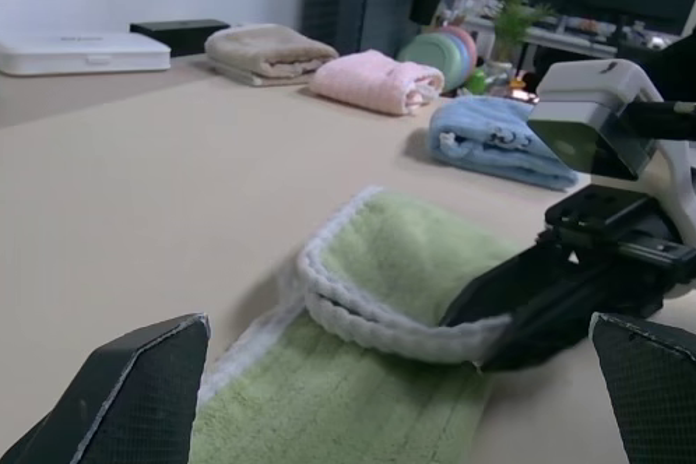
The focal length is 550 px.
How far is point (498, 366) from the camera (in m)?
0.228
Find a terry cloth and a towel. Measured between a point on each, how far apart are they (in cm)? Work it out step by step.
Terry cloth: pixel (267, 51), depth ≈ 71.6 cm
Towel: pixel (369, 80), depth ≈ 68.6 cm
Gap across the image ≈ 14.1 cm
Depth gap = 71.6 - 68.6 = 3.0 cm
Distance = √(gap across the image² + depth gap²) = √(14.1² + 3.0²) = 14.4 cm
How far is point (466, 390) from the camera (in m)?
0.246
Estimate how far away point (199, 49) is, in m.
0.804
